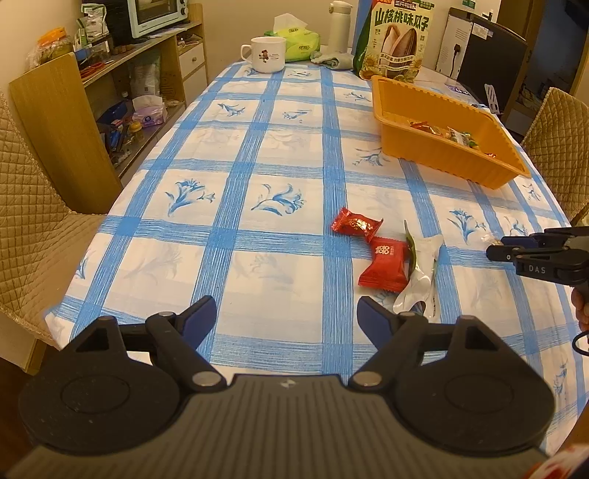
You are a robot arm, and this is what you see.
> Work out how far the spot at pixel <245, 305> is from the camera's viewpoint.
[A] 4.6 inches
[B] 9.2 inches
B
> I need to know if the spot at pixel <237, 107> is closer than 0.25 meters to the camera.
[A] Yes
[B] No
B
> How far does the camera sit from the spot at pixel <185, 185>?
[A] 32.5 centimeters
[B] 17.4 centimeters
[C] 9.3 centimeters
A
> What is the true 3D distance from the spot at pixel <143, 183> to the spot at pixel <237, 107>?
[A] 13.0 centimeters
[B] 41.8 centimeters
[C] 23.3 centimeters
C
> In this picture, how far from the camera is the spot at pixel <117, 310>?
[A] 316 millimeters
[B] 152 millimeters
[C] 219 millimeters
C
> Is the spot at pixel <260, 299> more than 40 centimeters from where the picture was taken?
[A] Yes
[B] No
B
